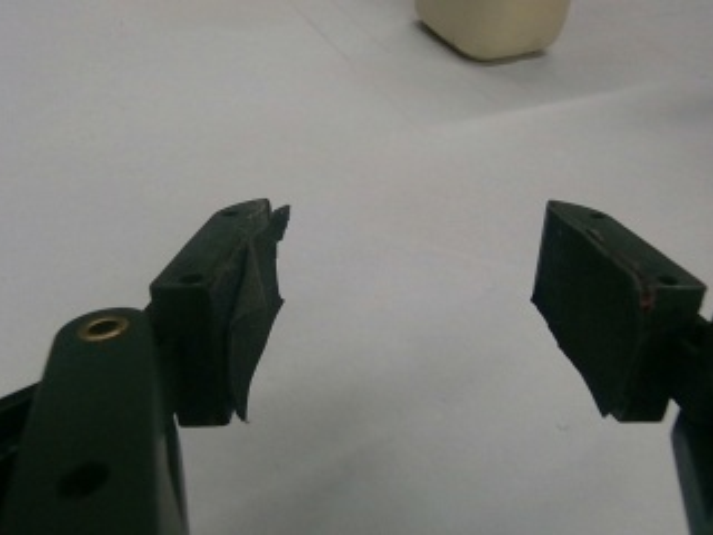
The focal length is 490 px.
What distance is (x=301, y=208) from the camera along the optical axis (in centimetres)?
19.9

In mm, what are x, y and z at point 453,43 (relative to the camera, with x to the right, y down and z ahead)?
(62, -142, 303)

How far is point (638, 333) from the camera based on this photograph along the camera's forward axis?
7.4cm

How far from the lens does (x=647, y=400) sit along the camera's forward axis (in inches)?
3.09

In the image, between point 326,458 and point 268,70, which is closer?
point 326,458

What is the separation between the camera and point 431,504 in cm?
12.7

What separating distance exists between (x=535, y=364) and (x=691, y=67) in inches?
12.31

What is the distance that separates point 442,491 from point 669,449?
0.07m

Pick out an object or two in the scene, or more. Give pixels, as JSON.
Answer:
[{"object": "cup", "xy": [489, 23]}]

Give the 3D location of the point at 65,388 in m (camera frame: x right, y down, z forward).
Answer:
(-0.037, 0.016, 0.064)

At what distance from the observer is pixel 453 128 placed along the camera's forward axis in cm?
25.0

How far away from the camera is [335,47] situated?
11.67 inches

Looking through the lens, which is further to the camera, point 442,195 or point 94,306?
point 442,195

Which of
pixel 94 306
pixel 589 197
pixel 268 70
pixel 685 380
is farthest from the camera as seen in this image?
pixel 268 70

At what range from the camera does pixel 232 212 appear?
0.10 metres

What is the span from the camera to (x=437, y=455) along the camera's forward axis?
13.6 centimetres

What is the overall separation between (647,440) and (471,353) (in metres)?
0.06

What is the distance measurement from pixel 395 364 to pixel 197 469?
64 millimetres
